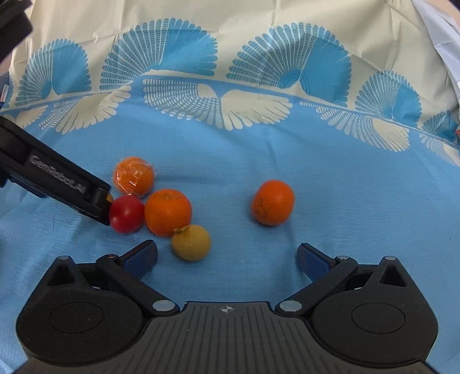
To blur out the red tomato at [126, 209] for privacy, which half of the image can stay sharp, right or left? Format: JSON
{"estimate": "right"}
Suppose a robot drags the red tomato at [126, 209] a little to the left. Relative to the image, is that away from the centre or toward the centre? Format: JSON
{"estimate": "away from the centre"}
